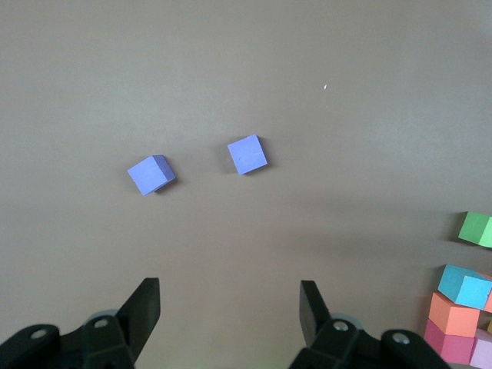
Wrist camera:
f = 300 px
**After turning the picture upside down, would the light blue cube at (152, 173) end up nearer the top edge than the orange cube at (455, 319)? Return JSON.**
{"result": "no"}

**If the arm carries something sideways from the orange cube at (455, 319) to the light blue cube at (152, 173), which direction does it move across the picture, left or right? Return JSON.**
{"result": "left"}

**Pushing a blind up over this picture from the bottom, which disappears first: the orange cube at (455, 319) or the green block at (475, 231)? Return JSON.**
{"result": "the orange cube"}

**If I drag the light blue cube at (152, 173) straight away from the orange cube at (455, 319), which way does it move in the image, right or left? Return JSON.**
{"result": "left"}

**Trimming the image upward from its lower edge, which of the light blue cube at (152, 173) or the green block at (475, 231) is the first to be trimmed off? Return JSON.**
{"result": "the green block"}

